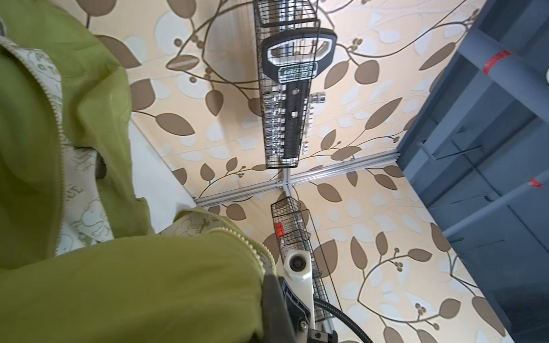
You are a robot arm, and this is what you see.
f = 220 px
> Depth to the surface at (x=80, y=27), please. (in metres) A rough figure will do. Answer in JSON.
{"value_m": 0.36}
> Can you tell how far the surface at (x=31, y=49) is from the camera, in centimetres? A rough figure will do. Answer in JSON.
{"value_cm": 21}
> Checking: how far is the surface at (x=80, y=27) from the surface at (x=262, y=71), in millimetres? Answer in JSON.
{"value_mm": 327}
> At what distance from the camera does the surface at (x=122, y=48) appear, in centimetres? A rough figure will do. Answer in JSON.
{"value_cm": 44}
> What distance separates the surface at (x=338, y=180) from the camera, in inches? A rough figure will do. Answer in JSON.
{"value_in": 41}
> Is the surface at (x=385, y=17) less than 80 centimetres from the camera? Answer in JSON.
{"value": true}
